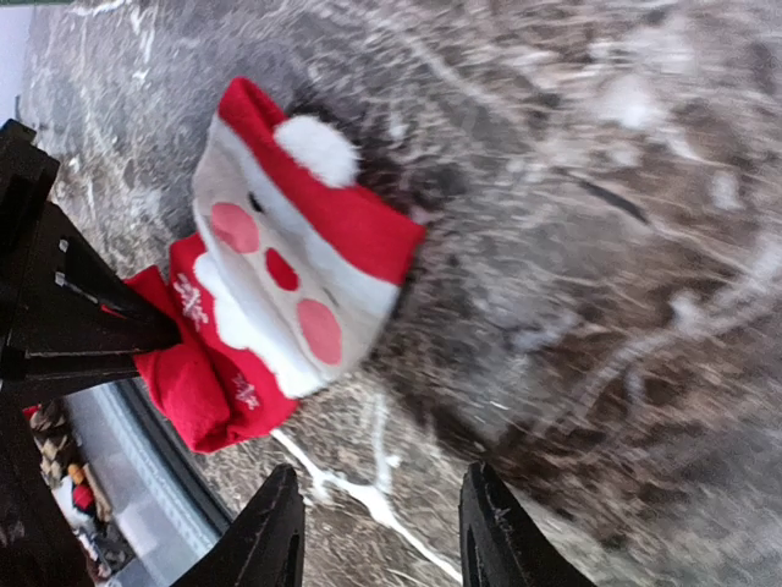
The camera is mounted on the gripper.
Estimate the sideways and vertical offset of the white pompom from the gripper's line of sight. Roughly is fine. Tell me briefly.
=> That's 2 cm left and 8 cm up.
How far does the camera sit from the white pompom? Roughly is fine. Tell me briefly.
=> The white pompom sits about 10 cm away.
